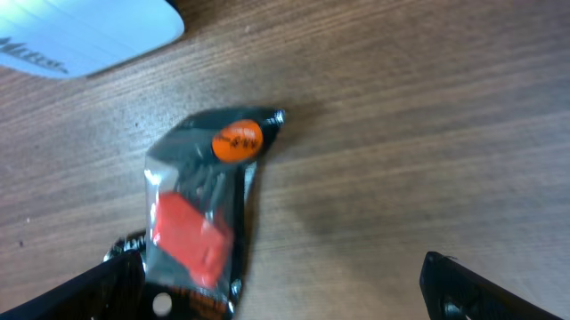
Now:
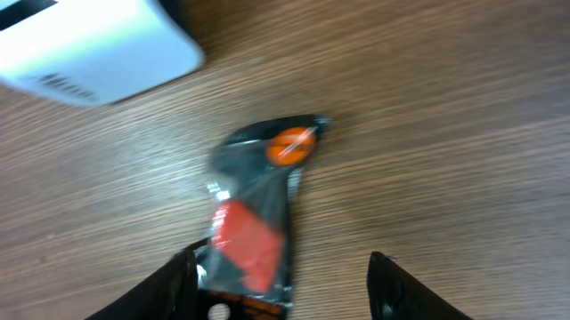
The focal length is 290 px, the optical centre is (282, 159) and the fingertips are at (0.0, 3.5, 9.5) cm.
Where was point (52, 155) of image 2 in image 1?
[26, 133]
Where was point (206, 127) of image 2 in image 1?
[192, 105]
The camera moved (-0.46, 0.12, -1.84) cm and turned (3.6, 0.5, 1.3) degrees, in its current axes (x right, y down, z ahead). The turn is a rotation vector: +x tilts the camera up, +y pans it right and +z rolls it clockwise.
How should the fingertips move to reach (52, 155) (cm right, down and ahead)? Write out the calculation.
Match in image 1: (26, 133)
Lens distortion: small
With the camera's turn undone = (26, 133) rotated by (-3.6, -0.5, -1.3) degrees = (22, 157)
Shift in x = 22 − 52 = -30 px
Pixels from centre = 22 − 282 = -260 px
Depth = (focal length × move right − pixels from centre × move ahead) / shift = (290 × (-0.46) − (-260) × (-1.84)) / (-30) = (-133.4 − 478.4) / (-30) = -611.8 / (-30) = 20.4 cm
Right of the camera ≈ -16.4 cm
Down from the camera ≈ -0.3 cm
Offset = (right, down, depth) − fingertips = (-16.4, -0.3, 20.4) − (0.0, 3.5, 9.5) = (-16.4, -3.8, 10.9) cm
Would closing now pinch that exact spot? no
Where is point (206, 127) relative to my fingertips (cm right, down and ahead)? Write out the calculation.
Match in image 1: (192, 105)
Lens distortion: small
With the camera's turn undone = (192, 105) rotated by (-3.6, -0.5, -1.3) degrees = (189, 126)
Shift in x = 189 − 206 = -17 px
Pixels from centre = 189 − 282 = -93 px
Depth = (focal length × move right − pixels from centre × move ahead) / shift = (290 × (-0.46) − (-93) × (-1.84)) / (-17) = (-133.4 − 171.12) / (-17) = -304.52 / (-17) = 17.9 cm
Right of the camera = (x − centre x) × depth / focal length = (206 − 282) × 17.9 / 290 = -4.7 cm
Down from the camera = (y − centre y) × depth / focal length = (127 − 159) × 17.9 / 290 = -2.0 cm
Offset = (right, down, depth) − fingertips = (-4.7, -2.0, 17.9) − (0.0, 3.5, 9.5) = (-4.7, -5.5, 8.4) cm
Would closing now pinch that exact spot? no
